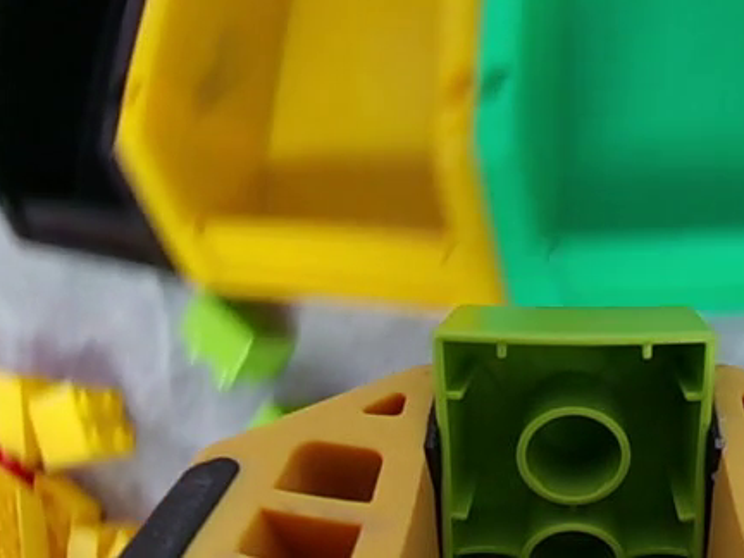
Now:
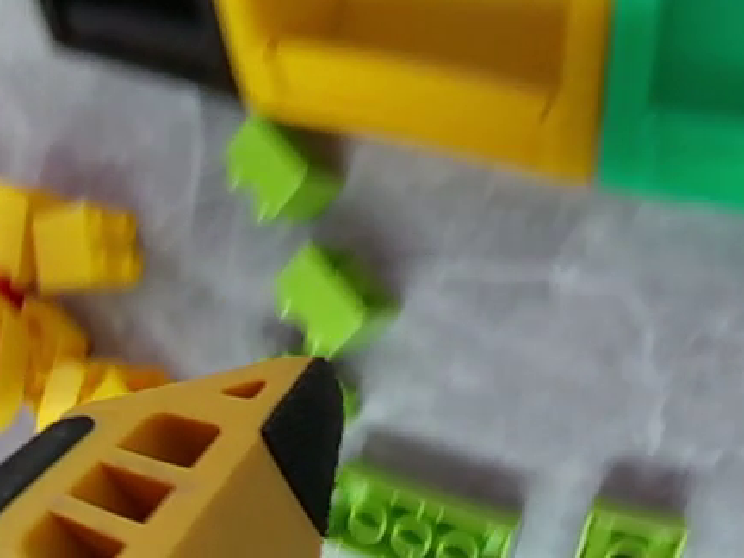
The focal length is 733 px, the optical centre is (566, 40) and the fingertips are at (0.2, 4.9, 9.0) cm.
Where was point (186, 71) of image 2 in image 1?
[136, 256]
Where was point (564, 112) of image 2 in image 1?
[461, 257]
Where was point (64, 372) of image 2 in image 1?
[80, 540]
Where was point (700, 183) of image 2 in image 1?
[612, 301]
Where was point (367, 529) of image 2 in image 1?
out of view
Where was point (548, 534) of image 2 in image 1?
out of view
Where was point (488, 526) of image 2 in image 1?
out of view
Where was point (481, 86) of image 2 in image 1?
[385, 242]
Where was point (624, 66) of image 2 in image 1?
[502, 209]
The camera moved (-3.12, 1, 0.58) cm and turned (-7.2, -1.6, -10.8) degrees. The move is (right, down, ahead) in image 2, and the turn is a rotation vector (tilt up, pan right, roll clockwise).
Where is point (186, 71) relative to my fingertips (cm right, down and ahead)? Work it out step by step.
Match in image 1: (136, 256)
Lens distortion: too large to triangulate
Depth ≈ 23.5 cm
Right of the camera ≈ -13.6 cm
Down from the camera ≈ 1.1 cm
From the fingertips = (right, down, depth) - fingertips = (-13.6, 1.1, 23.5) - (0.2, 4.9, 9.0) = (-13.8, -3.8, 14.5) cm
Between the fingers? no
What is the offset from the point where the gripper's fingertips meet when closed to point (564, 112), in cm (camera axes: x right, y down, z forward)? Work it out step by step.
Match in image 1: (461, 257)
Lens distortion: small
Without the rotation = (461, 257) rotated by (7.2, 1.6, 10.8) degrees = (455, 139)
Disparity in x = 455 - 564 = -109 px
Pixels from centre = 455 - 566 = -111 px
Depth = (focal length × move right - pixels from centre × move ahead) / disparity = (733 × (-3.12) - (-111) × 0.58) / (-109) = (-2286.96 - (-64.38)) / (-109) = -2222.58 / (-109) = 20.4 cm
Right of the camera = (x - centre x) × depth / focal length = (564 - 566) × 20.4 / 733 = -0.1 cm
Down from the camera = (y - centre y) × depth / focal length = (112 - 40) × 20.4 / 733 = 2.0 cm
From the fingertips = (right, down, depth) - fingertips = (-0.1, 2.0, 20.4) - (0.2, 4.9, 9.0) = (-0.3, -2.9, 11.4) cm
Between the fingers? no
